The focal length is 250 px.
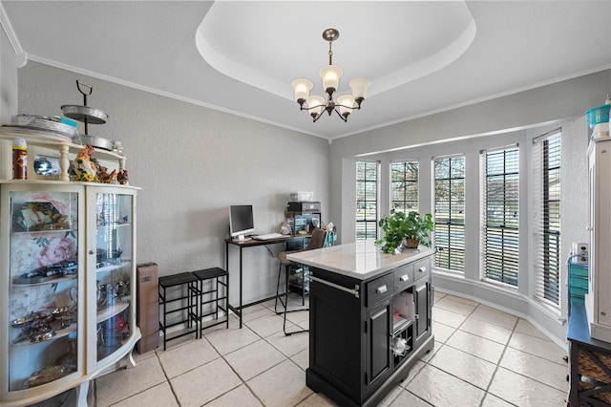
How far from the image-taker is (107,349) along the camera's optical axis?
195cm

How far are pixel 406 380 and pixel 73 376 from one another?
2.48 m

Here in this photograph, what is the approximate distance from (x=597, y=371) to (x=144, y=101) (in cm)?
412

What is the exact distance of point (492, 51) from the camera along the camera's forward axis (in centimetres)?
204

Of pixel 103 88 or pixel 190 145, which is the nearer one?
pixel 103 88

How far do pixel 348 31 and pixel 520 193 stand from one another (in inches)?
122

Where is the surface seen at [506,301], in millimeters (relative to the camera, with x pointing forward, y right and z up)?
(3408, 2767, -1347)

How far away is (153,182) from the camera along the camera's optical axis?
2.76 m

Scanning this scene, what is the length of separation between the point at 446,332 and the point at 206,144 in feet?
12.1

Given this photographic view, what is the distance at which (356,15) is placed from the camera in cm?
189

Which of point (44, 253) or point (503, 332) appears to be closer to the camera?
point (44, 253)

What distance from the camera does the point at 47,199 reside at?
1.67 m

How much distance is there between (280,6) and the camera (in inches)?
70.9

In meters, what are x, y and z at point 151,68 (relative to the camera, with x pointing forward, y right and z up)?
(2.33, -1.45, 1.27)

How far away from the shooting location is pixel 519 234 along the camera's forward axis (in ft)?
10.9

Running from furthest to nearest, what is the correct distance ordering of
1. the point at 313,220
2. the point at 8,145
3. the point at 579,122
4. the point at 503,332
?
the point at 313,220 > the point at 503,332 > the point at 579,122 > the point at 8,145

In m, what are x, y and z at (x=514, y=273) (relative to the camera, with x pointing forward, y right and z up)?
(3.40, 2.87, -0.97)

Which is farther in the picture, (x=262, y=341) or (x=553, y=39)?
(x=262, y=341)

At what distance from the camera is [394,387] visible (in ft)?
6.53

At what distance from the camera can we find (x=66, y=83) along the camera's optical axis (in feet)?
7.49

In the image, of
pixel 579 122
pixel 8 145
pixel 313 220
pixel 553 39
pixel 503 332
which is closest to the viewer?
pixel 8 145

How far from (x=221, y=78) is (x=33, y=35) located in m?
1.37

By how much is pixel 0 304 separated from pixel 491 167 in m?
5.22
